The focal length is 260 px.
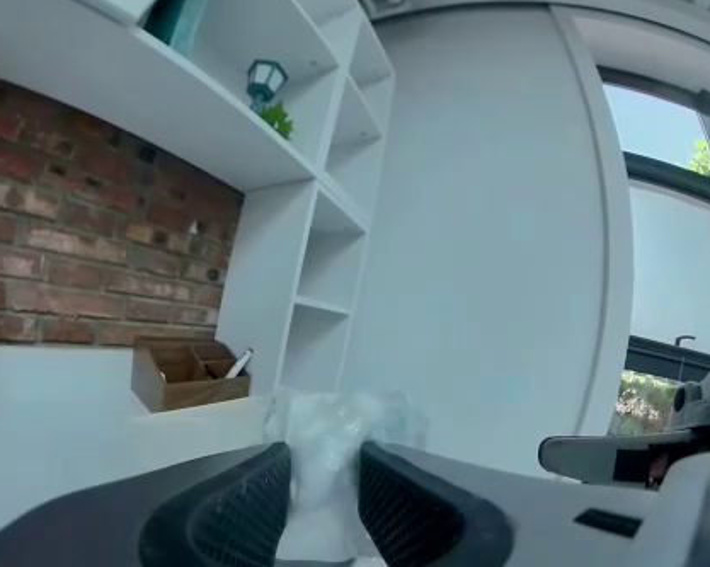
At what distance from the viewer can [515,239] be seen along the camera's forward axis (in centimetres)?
73.7

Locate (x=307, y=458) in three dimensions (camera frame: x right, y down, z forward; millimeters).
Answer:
(-17, 69, 85)

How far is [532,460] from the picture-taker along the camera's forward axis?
1.933ft

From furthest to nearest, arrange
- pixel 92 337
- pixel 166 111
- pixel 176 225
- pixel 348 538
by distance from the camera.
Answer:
1. pixel 176 225
2. pixel 92 337
3. pixel 166 111
4. pixel 348 538

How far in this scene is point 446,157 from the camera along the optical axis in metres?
0.841

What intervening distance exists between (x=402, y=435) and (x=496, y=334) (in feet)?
2.348

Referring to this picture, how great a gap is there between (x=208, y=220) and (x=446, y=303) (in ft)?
2.334

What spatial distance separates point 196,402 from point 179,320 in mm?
289

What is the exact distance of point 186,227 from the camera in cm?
55.9

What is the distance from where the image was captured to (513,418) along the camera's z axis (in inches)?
25.02

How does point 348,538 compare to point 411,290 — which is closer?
point 348,538

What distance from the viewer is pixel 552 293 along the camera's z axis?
67.8 centimetres

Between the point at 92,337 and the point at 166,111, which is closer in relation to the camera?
the point at 166,111

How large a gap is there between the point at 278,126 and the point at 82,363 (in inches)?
23.72

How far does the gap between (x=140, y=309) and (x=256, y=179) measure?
1.321 ft

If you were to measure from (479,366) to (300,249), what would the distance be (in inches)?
23.29

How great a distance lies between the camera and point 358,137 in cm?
81.3

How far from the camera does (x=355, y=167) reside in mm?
822

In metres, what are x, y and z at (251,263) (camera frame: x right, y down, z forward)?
(-0.232, -0.050, 0.551)

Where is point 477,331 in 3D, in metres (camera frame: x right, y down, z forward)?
(0.359, 0.131, 0.715)

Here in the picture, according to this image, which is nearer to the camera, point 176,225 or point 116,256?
point 116,256

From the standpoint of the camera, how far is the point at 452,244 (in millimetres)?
784

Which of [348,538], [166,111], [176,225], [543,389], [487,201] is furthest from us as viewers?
[487,201]
